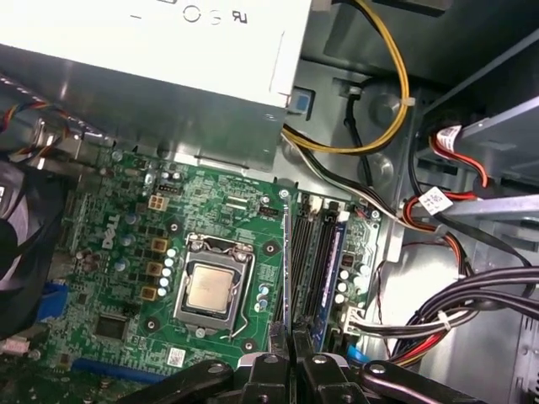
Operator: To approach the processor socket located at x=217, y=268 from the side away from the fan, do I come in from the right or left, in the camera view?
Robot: right
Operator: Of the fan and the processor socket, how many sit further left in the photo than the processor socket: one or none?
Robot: one
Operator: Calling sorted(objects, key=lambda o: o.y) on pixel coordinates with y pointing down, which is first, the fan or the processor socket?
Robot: the fan
